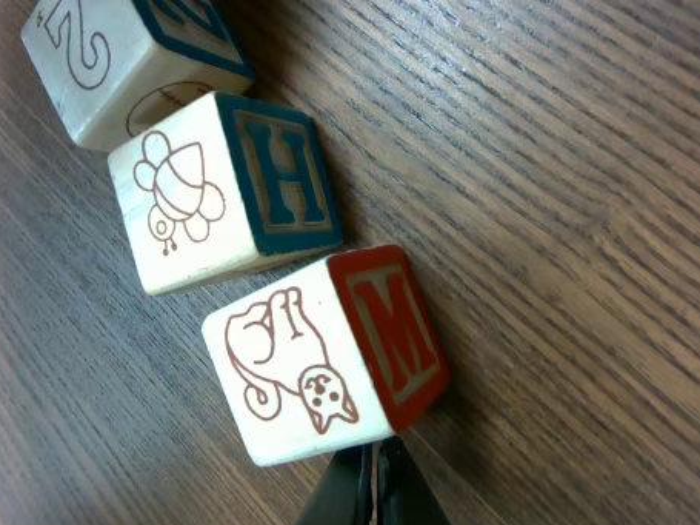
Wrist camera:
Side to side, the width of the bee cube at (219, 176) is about 4.1cm.
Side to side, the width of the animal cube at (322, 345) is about 4.0cm.
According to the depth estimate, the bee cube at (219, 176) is 8.4cm from the camera.
